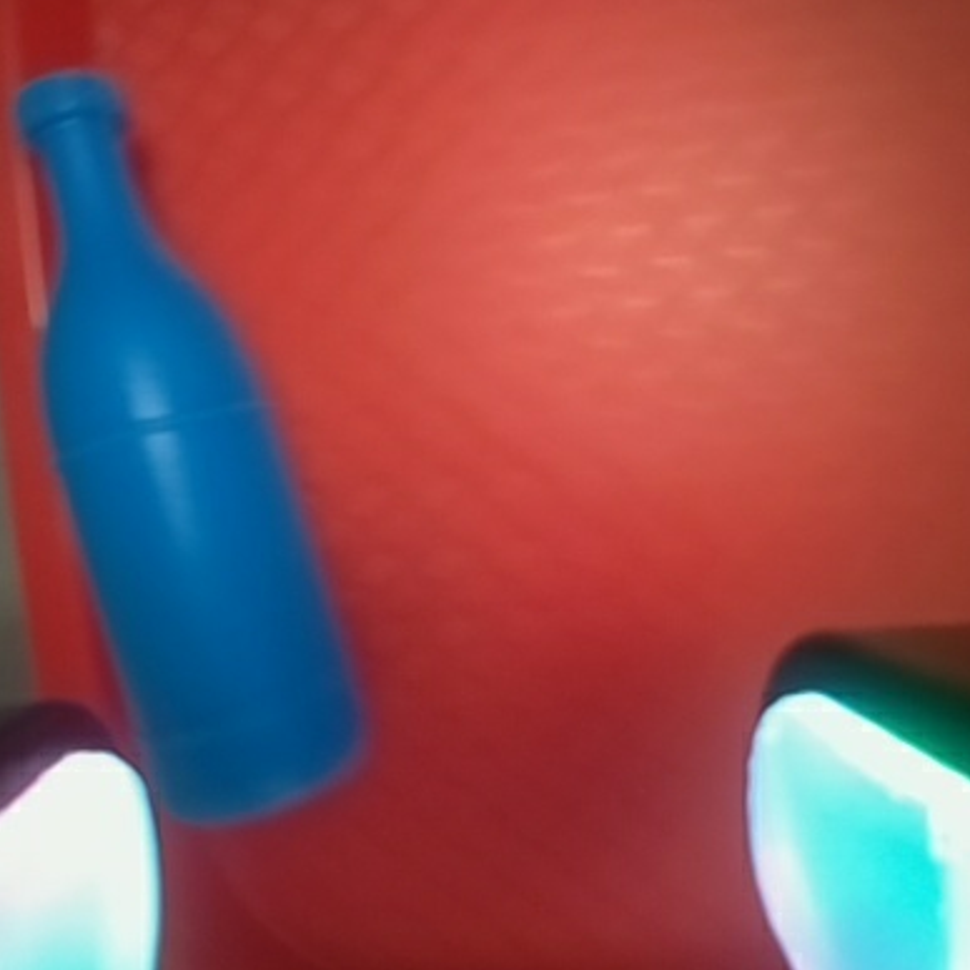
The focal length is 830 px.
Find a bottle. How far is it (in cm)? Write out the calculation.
Location: (176, 515)
Endpoints: (50, 79), (277, 811)
Size in the image = √((277 − 50)² + (811 − 79)²) = 766 px
True size ≈ 11.2 cm
Depth = focal length × true size ÷ size in the image = 830 × 11.2 ÷ 766 = 12.1 cm
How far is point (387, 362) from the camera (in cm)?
13.9
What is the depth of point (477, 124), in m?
0.137
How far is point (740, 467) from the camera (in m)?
0.136
